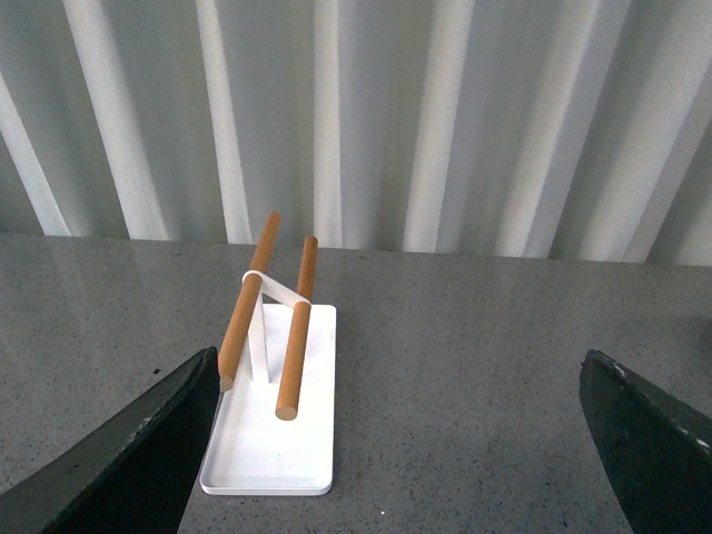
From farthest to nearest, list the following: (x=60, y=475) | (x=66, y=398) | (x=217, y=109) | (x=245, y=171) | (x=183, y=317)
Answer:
(x=245, y=171) → (x=217, y=109) → (x=183, y=317) → (x=66, y=398) → (x=60, y=475)

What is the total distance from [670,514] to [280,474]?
33.8 cm

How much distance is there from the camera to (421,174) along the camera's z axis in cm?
64.0

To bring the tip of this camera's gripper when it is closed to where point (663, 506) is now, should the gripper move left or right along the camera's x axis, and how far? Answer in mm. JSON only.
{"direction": "right", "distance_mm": 44}

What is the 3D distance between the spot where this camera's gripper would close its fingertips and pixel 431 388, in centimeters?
37.6

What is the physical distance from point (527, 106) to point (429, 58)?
15.5cm

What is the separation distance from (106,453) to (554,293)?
64.6 cm

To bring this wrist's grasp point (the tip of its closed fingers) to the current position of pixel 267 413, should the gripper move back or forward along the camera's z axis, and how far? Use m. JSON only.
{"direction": "forward", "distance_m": 0.317}

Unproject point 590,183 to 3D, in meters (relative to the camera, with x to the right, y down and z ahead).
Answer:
(0.356, -0.138, 0.670)

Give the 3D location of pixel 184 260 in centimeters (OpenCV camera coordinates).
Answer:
(-25.3, -1.9, 65.4)

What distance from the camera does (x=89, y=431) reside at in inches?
15.55

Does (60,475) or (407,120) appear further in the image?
(407,120)

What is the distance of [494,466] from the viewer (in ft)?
1.258

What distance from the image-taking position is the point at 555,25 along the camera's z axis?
54.0cm

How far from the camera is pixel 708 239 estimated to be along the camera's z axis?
70.6 centimetres

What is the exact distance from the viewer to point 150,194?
0.657m

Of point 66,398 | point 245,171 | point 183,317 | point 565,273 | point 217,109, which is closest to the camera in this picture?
point 66,398

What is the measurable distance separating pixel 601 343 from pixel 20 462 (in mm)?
606

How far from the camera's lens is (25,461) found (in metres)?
0.367

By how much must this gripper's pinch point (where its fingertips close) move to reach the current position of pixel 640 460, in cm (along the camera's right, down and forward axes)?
(4.3, 1.3, -2.1)

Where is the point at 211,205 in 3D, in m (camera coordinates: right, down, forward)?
(-0.228, -0.109, 0.705)

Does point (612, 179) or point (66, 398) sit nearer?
point (66, 398)

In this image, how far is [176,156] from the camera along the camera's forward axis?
2.153 ft

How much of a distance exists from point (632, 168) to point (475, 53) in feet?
0.948

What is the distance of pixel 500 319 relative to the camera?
56.7 centimetres

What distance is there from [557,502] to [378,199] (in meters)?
0.459

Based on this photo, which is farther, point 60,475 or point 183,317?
point 183,317
